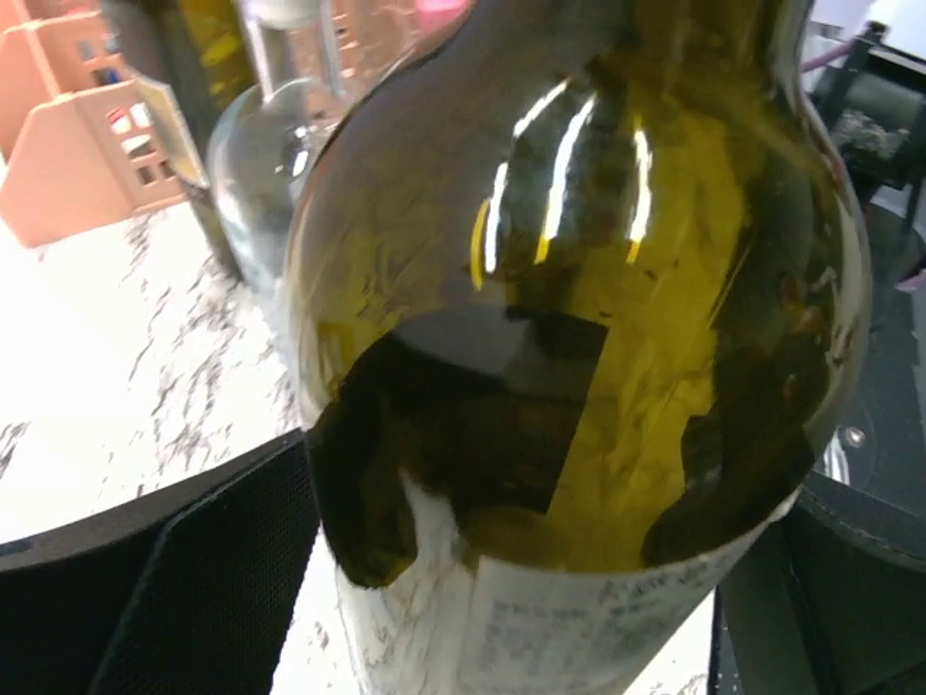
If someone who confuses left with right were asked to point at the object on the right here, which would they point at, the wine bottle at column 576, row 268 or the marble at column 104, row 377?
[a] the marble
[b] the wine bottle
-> [a] the marble
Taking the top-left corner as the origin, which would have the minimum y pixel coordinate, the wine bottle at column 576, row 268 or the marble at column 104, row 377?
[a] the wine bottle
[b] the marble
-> [a] the wine bottle
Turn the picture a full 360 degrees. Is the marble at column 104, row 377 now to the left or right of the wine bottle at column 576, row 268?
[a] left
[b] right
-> [a] left
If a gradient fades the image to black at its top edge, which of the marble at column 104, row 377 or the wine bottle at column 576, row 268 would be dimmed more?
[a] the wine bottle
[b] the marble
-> [a] the wine bottle
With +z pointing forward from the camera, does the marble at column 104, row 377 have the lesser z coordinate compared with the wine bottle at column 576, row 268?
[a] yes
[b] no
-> [b] no
